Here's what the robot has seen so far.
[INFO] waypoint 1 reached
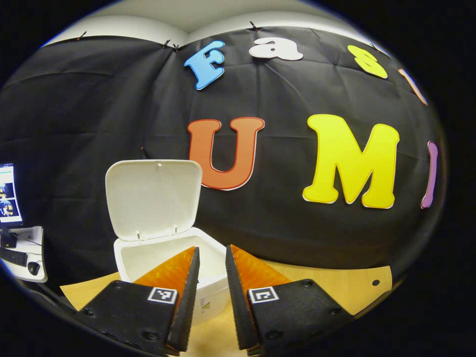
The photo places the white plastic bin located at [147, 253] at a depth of 250 mm.
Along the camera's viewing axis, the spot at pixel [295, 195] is 459 mm out.
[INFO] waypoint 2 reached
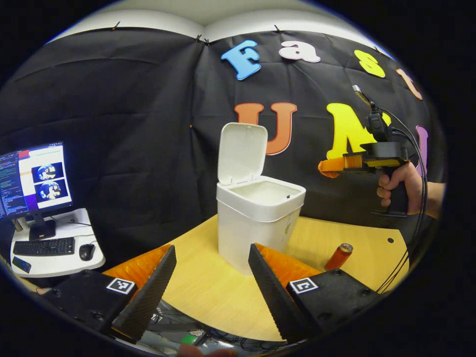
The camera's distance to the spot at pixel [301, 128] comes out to 649 mm.
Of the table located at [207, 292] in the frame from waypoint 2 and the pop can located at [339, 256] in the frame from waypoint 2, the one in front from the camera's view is the table.
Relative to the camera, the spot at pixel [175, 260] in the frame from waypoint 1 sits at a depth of 105 mm.
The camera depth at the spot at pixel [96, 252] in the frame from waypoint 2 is 301 mm.
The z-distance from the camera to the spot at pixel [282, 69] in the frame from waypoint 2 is 614 mm.
